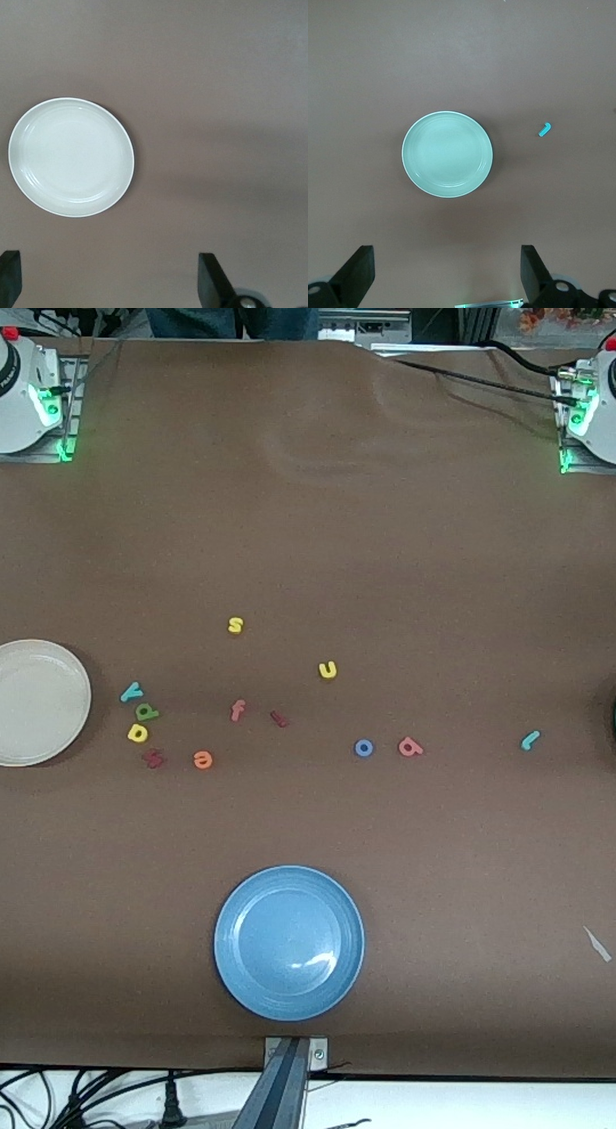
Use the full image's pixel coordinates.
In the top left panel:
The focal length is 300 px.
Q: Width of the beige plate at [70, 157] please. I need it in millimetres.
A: I'd estimate 202 millimetres.
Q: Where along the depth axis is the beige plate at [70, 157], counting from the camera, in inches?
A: Around 19.5 inches.
